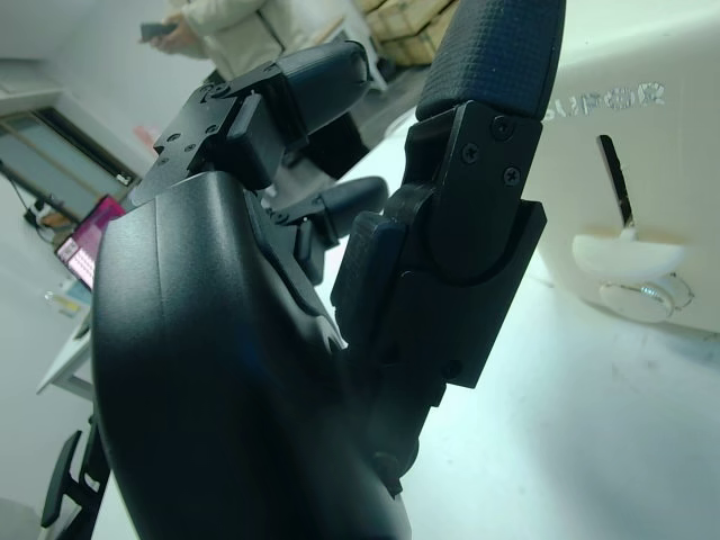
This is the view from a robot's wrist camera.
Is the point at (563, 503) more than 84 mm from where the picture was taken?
Yes
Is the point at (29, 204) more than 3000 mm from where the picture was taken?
No
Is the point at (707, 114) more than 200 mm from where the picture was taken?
No
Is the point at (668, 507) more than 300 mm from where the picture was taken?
No
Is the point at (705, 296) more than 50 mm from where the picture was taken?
Yes
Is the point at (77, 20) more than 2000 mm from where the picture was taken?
Yes
